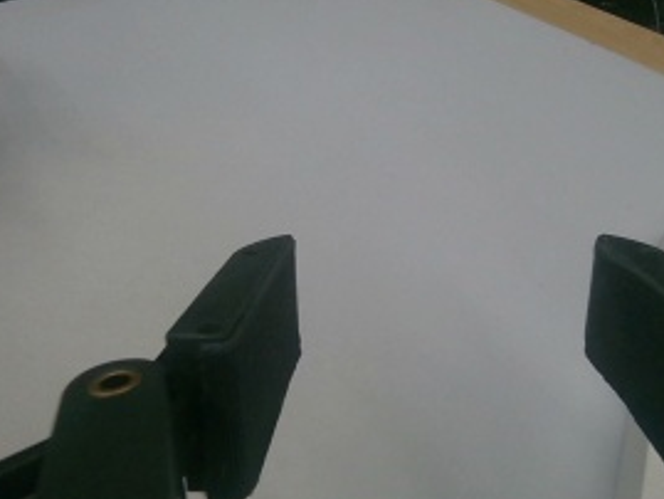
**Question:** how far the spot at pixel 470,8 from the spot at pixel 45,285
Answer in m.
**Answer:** It comes to 0.390 metres.

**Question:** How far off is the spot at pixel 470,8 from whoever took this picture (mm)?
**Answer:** Depth: 457 millimetres.

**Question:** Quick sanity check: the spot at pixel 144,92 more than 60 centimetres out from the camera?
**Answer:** no

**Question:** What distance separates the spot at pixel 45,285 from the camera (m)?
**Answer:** That's 0.285 metres.

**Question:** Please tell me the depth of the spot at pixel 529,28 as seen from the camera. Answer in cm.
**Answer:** Roughly 43.0 centimetres from the viewpoint.

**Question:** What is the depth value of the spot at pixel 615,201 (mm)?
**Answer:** Estimated at 293 millimetres.

